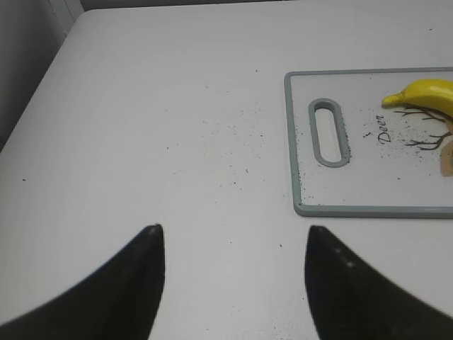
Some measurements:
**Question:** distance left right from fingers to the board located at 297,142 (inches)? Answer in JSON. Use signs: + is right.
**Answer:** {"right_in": 3.2}

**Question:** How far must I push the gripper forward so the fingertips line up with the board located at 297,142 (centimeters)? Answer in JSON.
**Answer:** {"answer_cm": 30.3}

